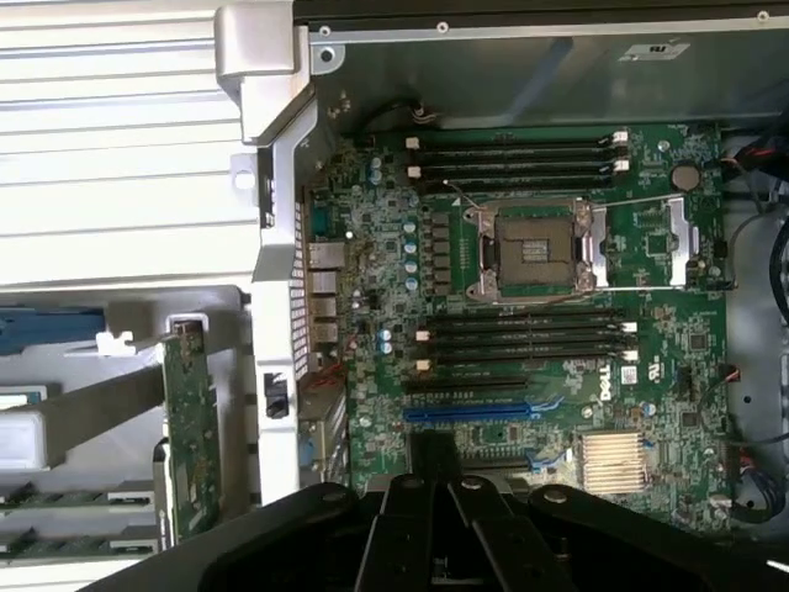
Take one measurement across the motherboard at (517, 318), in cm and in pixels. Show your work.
Real span ≈ 25.8 cm
Opposite edges: (516, 129), (518, 478)
Apparent span = √((518 - 516)² + (478 - 129)²) = 349 px
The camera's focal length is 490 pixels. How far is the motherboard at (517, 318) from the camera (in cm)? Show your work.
Depth = focal length · real span / apparent span = 490 · 25.8 / 349 = 36.2 cm
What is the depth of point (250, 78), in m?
0.21
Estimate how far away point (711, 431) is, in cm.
36.0
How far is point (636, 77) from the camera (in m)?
0.28
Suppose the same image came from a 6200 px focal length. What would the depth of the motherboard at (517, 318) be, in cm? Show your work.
Depth = focal length · real span / apparent span = 6200 · 25.8 / 349 = 458.3 cm
